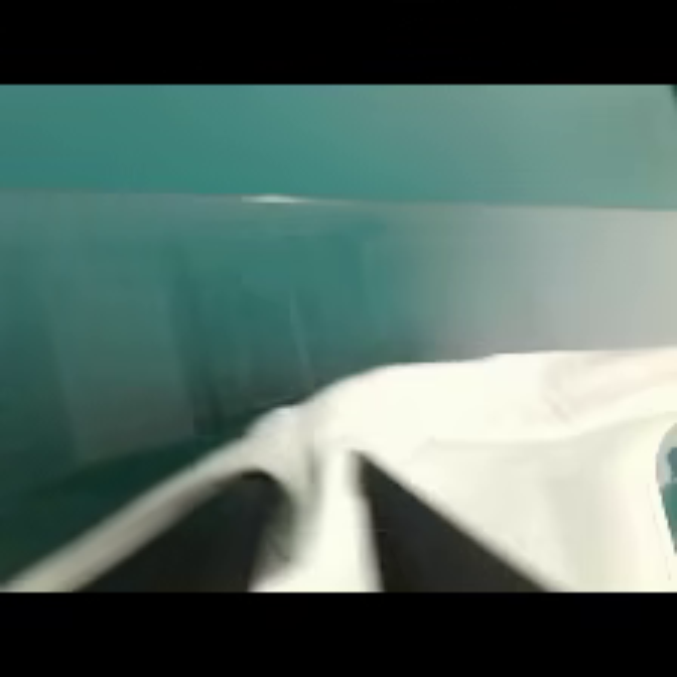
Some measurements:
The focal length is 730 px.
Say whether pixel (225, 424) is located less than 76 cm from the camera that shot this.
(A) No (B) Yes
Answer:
B
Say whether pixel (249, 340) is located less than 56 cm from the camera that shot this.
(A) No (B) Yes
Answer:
B
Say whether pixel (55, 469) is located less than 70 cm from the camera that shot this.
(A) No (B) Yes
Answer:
B
